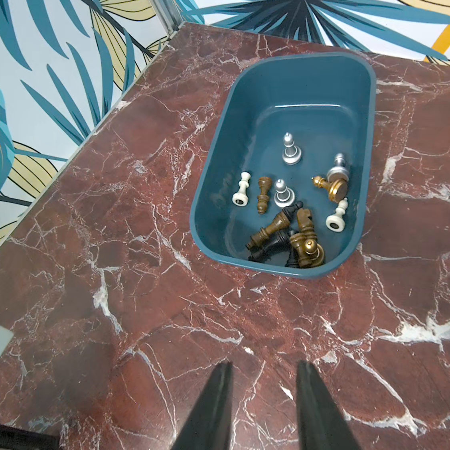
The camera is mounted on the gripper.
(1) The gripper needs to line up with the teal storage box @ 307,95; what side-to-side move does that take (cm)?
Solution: Roughly 5.8cm to the right for the teal storage box @ 307,95.
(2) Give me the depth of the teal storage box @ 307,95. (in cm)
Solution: 35.8cm, roughly.
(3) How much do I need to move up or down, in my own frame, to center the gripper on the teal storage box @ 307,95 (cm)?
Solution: Go 6.9cm up.
